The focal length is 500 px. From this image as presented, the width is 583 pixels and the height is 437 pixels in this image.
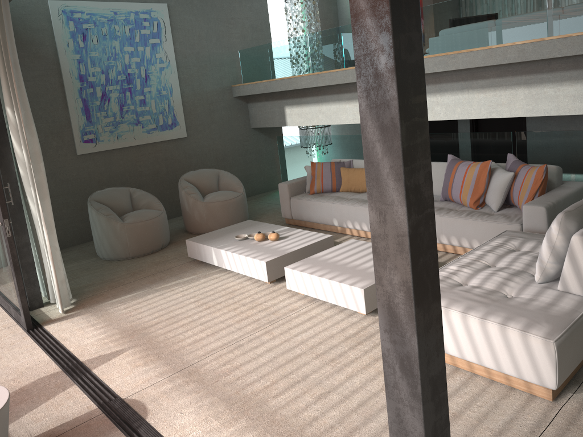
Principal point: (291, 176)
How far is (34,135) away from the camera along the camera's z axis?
14.5ft

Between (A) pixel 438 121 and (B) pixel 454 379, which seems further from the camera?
(A) pixel 438 121

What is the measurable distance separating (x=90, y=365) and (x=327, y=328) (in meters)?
1.71

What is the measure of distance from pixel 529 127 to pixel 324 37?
10.2 ft

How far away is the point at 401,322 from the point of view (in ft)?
4.34

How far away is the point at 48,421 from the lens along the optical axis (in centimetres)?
300

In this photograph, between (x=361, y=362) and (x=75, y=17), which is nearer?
(x=361, y=362)

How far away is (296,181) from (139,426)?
418cm

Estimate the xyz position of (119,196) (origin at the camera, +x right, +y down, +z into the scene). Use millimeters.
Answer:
(-2202, 261, 6454)

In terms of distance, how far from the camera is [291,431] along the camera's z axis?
104 inches

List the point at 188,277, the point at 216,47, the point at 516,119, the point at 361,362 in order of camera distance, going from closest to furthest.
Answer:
the point at 361,362 → the point at 188,277 → the point at 516,119 → the point at 216,47

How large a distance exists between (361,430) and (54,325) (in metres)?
2.98

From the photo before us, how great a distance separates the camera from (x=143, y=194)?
6.64 meters

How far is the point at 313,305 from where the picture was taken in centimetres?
414

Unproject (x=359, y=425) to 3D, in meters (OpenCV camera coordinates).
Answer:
(0.35, 1.30, 2.62)

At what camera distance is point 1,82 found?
4.46m

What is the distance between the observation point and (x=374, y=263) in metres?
1.35

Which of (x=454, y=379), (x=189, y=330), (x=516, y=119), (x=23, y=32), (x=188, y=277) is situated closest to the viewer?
(x=454, y=379)

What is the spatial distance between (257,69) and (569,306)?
638 centimetres

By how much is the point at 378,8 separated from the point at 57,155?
650 centimetres

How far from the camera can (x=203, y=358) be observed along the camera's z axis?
3.49 meters

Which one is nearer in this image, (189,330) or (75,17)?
(189,330)

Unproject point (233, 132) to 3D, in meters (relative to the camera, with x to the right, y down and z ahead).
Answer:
(-1.00, -0.75, 8.63)
